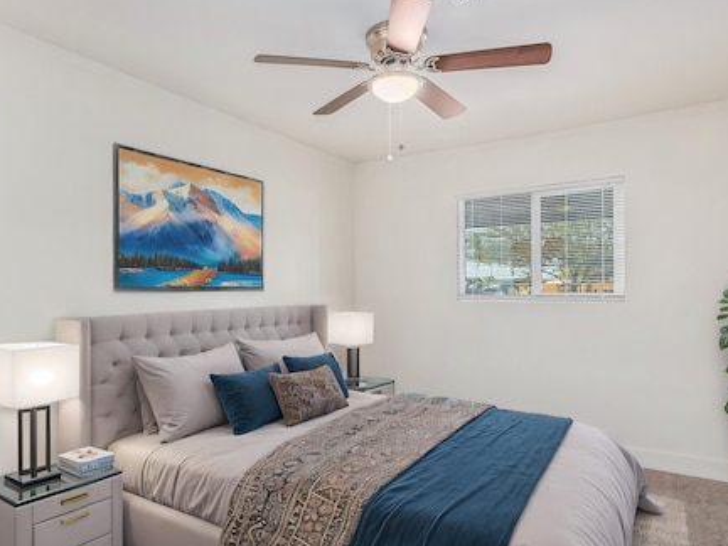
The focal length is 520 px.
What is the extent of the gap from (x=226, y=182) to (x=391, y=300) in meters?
2.05

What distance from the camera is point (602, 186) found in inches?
169

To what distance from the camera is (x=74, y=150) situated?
8.99 ft

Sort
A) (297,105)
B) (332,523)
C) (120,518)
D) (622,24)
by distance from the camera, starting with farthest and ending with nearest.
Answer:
(297,105) → (622,24) → (120,518) → (332,523)

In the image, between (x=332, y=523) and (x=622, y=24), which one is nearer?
(x=332, y=523)

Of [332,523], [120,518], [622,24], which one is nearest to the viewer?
[332,523]

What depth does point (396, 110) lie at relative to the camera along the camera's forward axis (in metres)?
3.82

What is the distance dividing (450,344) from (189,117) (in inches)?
114

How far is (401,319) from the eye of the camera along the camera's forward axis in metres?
5.00

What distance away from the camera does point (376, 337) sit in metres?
5.13

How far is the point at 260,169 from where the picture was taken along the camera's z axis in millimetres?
4106

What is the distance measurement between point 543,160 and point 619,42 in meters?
1.60

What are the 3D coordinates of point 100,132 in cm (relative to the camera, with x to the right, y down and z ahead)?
(-151, -80, 287)

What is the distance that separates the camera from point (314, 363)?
3.41 metres

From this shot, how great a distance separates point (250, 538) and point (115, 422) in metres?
1.19

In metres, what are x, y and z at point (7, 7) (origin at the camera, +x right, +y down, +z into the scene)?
(-1.64, -1.22, 2.29)

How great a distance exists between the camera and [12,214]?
2436 mm

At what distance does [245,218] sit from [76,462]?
2137mm

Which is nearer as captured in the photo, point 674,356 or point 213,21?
point 213,21

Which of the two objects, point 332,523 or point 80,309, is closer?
point 332,523

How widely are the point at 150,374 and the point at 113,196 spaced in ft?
3.53

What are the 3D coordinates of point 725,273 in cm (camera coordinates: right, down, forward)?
(247, 2, 390)

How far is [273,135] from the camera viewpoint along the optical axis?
4.26 metres
